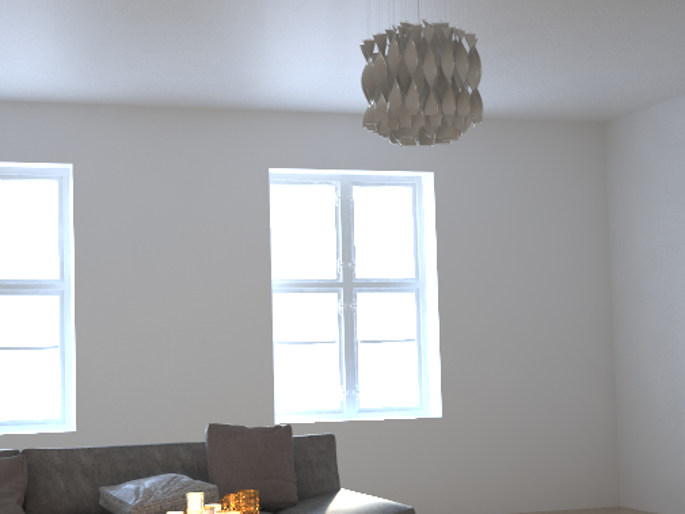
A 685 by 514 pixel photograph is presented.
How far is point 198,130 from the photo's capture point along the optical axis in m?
7.96

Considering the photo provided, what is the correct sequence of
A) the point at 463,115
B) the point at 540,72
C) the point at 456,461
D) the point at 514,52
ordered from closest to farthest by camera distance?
the point at 463,115 → the point at 514,52 → the point at 540,72 → the point at 456,461

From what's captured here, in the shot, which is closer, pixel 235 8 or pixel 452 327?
pixel 235 8

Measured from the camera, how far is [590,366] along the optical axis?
28.7ft

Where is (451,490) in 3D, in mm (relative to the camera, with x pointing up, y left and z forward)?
(-1613, -747, 8320)

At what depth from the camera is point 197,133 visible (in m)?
7.96

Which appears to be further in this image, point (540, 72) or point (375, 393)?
point (375, 393)

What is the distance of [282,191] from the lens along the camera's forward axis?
8383 mm

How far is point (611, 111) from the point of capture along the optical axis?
8550mm

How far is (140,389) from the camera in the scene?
25.2ft

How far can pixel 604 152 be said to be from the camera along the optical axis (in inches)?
353

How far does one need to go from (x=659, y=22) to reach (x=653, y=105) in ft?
6.99

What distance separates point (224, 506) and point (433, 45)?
1.89m

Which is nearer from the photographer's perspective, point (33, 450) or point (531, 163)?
point (33, 450)

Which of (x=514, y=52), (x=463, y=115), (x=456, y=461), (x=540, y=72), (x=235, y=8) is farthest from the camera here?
(x=456, y=461)

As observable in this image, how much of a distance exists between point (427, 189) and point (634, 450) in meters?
2.35

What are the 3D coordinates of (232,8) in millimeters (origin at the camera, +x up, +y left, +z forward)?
(1189, 529, 5777)

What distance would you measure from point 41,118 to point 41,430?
78.9 inches

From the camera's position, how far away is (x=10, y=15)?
5744 mm

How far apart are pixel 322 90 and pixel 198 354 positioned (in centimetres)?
189

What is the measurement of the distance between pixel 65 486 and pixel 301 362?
10.7 ft

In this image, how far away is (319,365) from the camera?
8355 mm

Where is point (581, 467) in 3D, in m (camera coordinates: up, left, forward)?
(-1.50, -1.70, 8.66)
